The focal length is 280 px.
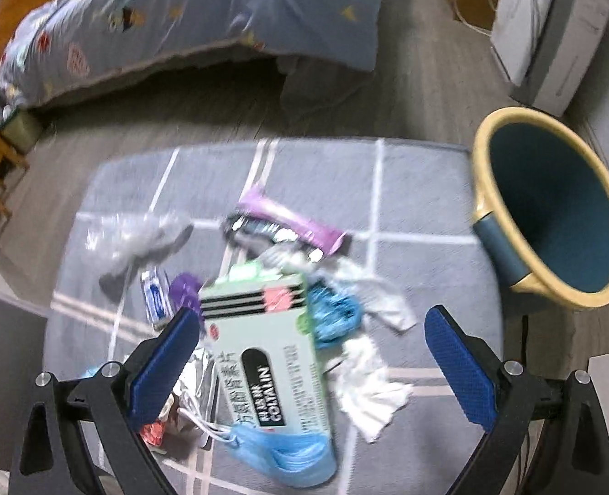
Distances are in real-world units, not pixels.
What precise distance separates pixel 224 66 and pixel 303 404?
98.1cm

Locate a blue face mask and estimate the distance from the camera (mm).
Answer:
[288,450], 158 mm

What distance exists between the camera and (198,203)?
0.284 m

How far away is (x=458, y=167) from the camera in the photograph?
256mm

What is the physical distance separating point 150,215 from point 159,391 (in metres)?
0.256

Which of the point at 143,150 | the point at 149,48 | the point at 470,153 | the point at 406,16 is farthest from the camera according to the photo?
the point at 406,16

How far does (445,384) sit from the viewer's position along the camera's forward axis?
185 mm

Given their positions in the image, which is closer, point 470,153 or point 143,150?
point 470,153

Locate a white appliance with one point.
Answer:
(548, 21)

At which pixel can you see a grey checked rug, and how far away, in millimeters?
[430, 190], 252 millimeters

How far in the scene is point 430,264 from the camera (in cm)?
22.6

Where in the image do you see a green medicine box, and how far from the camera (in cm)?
(265,345), 17.4 cm

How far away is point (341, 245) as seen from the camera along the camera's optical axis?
24.6 cm

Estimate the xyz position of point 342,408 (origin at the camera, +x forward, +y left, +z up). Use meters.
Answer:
(0.191, -0.029, -0.125)

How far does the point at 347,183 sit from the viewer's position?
0.268 meters

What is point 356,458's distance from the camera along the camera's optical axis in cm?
17.2

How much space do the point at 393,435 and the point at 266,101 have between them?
0.751m

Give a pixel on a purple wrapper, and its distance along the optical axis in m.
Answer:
(288, 219), 0.224 m

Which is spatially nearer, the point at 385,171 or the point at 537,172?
the point at 385,171

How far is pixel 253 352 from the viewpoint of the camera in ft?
0.572

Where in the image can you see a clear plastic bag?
[132, 235]

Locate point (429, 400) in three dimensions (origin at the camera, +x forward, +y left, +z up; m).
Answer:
(0.183, -0.098, -0.122)

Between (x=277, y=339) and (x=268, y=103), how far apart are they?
66.4 cm
